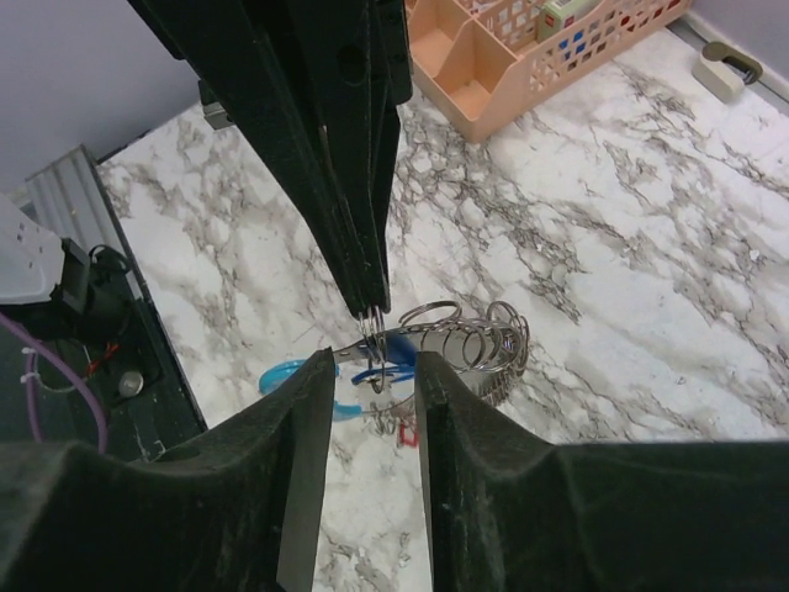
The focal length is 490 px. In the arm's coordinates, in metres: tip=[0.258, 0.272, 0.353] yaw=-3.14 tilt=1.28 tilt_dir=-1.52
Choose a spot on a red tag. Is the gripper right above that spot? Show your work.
Red tag: pixel (404, 431)
Spot straight below the gripper: (384, 371)
Offset right in the image ≈ -0.039 m (as if seen from straight overhead; perspective puts the point's pixel right of the landing spot)
Offset up in the image ≈ 0.023 m (as if seen from straight overhead; perspective puts the point's pixel below the landing spot)
Image right, in the arm's axes = (cos(yaw), sin(yaw)) = (cos(-3.14), sin(-3.14)) = (-1.000, -0.002)
Image up, in the arm's axes = (-sin(yaw), cos(yaw)) = (0.002, -1.000)
Move = offset right × image right + offset up × image up = -0.039 × (-1.000, -0.002) + 0.023 × (0.002, -1.000) = (0.039, -0.023) m
Goal = tip + move = (0.258, 0.272) + (0.039, -0.023) = (0.297, 0.249) m
Distance to move = √(0.039² + (-0.023)²) = 0.045 m
Lined up (within 0.02 m)? 0.045 ≥ 0.02, so no
